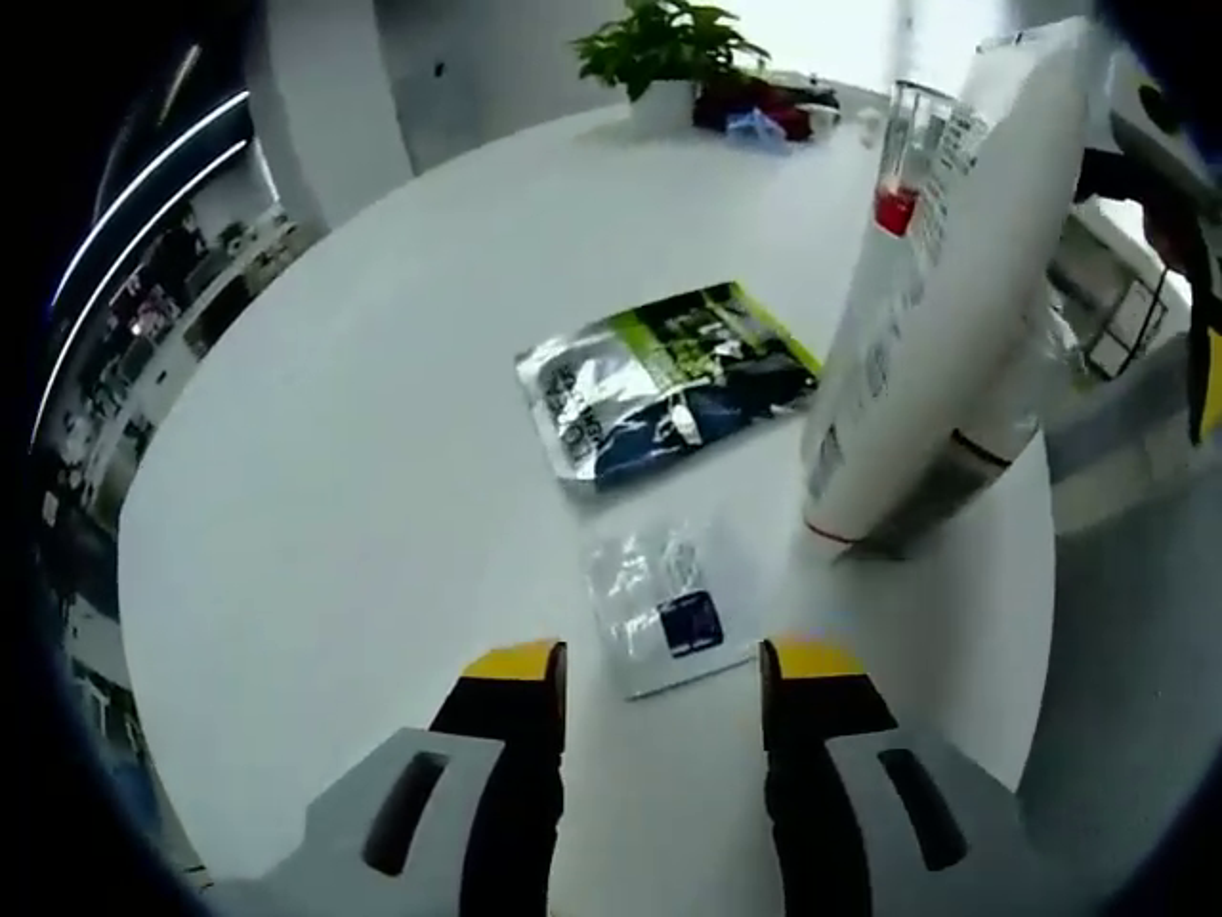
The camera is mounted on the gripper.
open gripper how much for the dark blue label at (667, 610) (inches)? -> 1 in
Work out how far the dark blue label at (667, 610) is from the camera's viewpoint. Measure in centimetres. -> 15 cm
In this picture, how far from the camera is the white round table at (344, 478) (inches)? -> 8 in
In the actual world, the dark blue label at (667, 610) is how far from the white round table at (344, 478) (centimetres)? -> 21 cm
